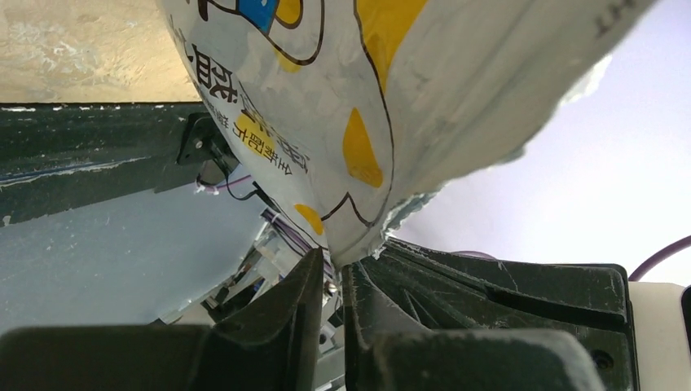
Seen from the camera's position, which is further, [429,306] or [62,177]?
[62,177]

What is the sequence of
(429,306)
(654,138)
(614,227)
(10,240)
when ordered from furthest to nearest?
(614,227) → (654,138) → (10,240) → (429,306)

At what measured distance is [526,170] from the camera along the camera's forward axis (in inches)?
25.37

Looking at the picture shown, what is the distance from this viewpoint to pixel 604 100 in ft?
1.884

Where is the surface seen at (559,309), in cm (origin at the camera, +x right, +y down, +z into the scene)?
(8.8, 4.7, 14.7)

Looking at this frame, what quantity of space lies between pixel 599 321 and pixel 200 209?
0.530m

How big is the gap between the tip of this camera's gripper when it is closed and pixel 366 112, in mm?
69

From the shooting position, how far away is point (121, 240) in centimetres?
42.8

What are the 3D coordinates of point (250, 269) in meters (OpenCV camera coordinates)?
(-0.311, 0.219, 1.084)

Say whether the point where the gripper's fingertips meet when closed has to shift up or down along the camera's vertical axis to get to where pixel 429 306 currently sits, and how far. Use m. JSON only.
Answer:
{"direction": "down", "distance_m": 0.024}

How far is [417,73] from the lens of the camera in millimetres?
83

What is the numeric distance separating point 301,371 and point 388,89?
0.073 metres

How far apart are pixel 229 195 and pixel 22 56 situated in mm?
392

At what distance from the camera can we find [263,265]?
1109 mm

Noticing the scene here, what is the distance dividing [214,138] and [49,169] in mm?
178

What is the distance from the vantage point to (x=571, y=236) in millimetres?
647

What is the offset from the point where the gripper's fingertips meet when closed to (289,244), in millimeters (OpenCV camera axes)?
(-145, 91, 728)

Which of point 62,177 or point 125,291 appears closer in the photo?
point 62,177

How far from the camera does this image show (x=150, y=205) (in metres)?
0.431

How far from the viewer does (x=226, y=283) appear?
96.7cm

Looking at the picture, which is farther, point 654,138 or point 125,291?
point 654,138

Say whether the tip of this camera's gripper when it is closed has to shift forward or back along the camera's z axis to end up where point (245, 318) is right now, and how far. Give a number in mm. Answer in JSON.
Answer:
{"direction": "back", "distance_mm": 73}

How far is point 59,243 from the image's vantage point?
0.346 meters

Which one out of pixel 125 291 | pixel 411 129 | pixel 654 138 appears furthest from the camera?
pixel 654 138

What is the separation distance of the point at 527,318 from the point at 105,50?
0.328 meters

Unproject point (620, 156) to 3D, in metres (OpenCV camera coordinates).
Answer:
(0.457, -0.071, 0.587)
